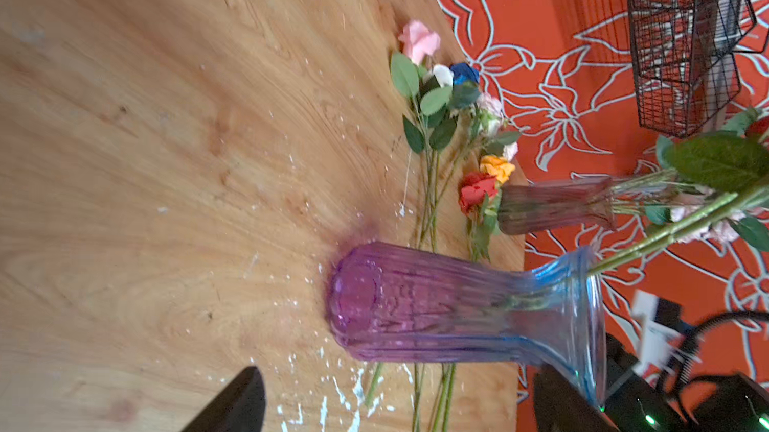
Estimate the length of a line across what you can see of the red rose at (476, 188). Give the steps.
Physical size: about 7.0 cm
Edge pixels: (459, 200), (493, 177)
Size in the image = sqrt((493 - 459)^2 + (200 - 177)^2) = 41 px
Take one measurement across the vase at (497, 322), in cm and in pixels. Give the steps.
Physical size: about 22.0 cm
Edge pixels: (328, 318), (604, 326)
Size in the image = sqrt((604 - 328)^2 + (326 - 318)^2) = 276 px
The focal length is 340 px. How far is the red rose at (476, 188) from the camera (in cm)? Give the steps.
Distance = focal length * physical size / size in the image = 340 * 7.0 / 41 = 58.0 cm
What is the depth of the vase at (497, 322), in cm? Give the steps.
Distance = focal length * physical size / size in the image = 340 * 22.0 / 276 = 27.1 cm
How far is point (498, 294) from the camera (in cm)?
25.8
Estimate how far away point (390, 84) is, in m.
0.454
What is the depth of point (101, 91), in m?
0.202
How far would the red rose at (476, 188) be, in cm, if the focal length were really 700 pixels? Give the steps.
Distance = focal length * physical size / size in the image = 700 * 7.0 / 41 = 119.5 cm
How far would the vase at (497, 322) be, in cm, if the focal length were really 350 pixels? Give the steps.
Distance = focal length * physical size / size in the image = 350 * 22.0 / 276 = 27.9 cm
